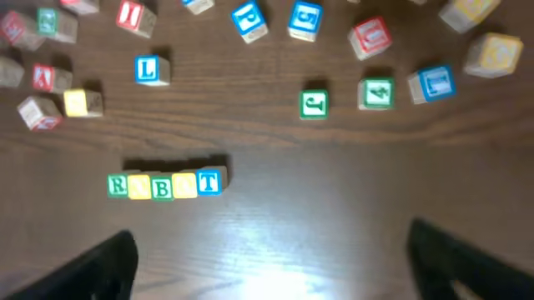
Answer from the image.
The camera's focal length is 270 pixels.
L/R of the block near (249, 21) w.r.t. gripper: Left.
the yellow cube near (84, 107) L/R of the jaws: Left.
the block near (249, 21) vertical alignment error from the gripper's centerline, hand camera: Up 8 cm.
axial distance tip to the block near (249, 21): 26 cm.
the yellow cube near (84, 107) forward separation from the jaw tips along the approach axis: 26 cm.
